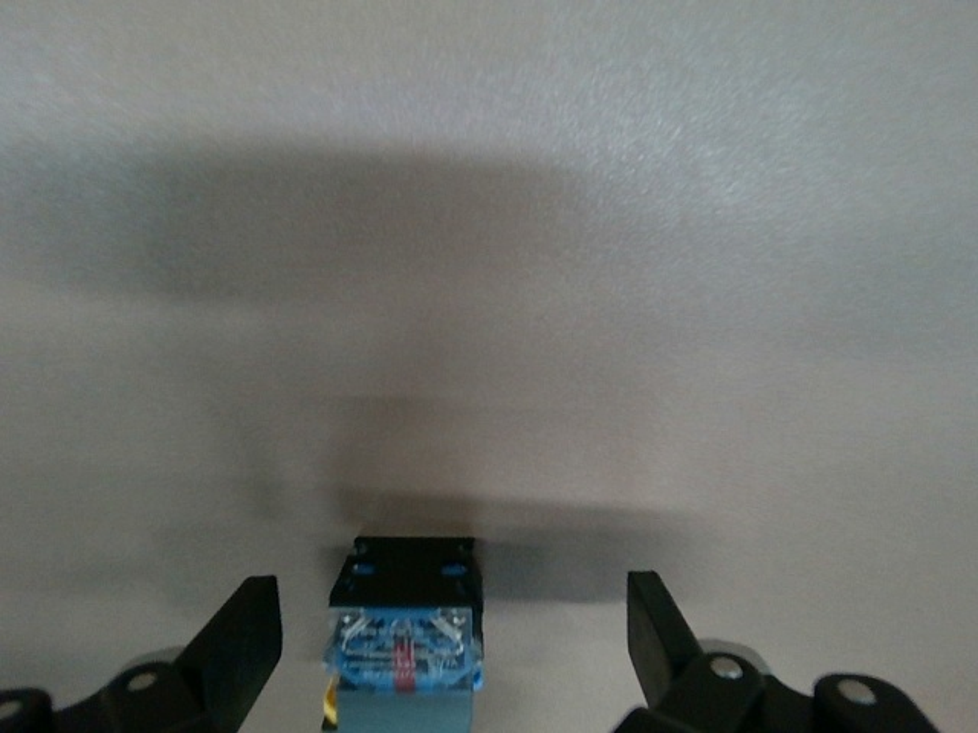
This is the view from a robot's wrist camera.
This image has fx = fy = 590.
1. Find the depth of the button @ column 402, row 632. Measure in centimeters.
I'd say 12.9 cm.
